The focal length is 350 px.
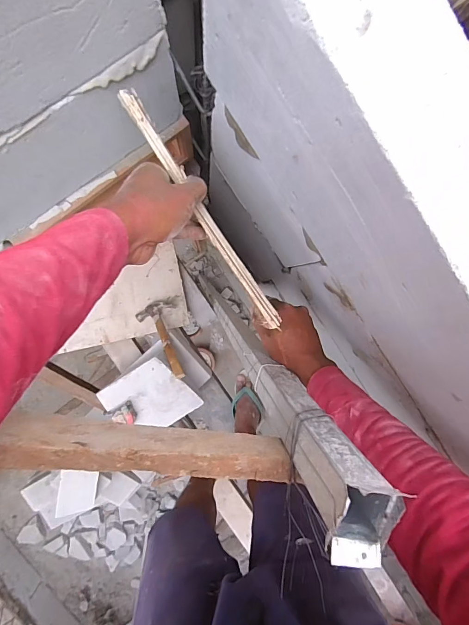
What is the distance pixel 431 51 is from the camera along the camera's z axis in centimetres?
19.5

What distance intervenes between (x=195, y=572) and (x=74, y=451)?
1.574ft

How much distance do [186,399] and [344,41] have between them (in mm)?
970

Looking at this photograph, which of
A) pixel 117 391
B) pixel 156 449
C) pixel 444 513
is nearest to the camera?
pixel 156 449

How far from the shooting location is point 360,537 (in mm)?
224

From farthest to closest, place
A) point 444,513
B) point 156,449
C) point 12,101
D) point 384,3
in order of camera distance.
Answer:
point 12,101
point 444,513
point 156,449
point 384,3

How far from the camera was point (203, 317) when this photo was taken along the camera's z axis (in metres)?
1.207

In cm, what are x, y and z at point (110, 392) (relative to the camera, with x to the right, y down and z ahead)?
(-37.2, 24.2, 105.6)

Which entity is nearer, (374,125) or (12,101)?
(374,125)

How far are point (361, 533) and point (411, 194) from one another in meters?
0.214

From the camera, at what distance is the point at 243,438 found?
12.87 inches

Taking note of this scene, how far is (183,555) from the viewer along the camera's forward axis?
2.038 feet

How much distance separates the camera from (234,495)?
1.233 metres

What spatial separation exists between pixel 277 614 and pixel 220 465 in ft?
1.145

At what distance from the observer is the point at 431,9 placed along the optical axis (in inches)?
7.50

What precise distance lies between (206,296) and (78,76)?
860mm

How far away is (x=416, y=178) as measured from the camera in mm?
201

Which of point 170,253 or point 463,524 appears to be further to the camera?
point 170,253

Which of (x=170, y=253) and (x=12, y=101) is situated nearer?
(x=12, y=101)

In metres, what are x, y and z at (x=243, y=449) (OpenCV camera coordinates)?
(0.007, 0.117, 0.301)

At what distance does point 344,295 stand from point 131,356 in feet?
3.111

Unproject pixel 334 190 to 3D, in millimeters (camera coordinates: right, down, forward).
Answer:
(79, -96, 276)

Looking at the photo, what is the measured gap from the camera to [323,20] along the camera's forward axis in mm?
187
